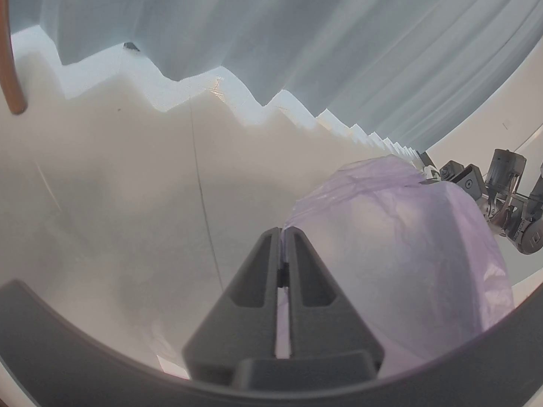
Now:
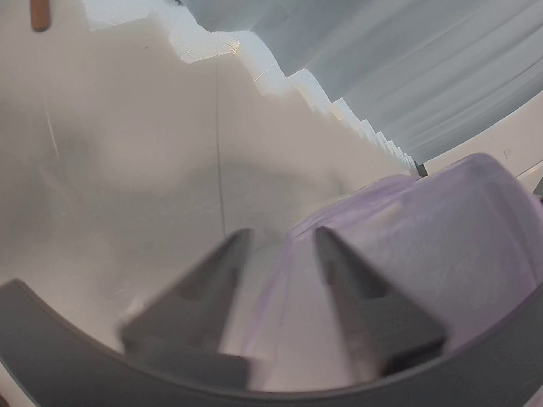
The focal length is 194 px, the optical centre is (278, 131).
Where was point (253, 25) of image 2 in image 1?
[222, 60]
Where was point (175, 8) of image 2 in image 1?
[141, 60]
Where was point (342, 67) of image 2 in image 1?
[319, 81]
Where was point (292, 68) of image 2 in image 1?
[266, 96]
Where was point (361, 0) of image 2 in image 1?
[320, 17]
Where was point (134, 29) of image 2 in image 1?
[106, 92]
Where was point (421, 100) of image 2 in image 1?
[407, 94]
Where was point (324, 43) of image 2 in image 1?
[293, 66]
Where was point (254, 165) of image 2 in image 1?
[240, 204]
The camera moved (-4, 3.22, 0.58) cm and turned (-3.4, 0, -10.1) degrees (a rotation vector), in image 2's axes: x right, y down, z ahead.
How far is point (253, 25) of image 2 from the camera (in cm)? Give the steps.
In image 1: (222, 60)
Lens distortion: too large to triangulate
Depth ≈ 38.7 cm
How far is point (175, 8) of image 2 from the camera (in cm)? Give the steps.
In image 1: (141, 60)
Lens distortion: too large to triangulate
Depth ≈ 31.7 cm
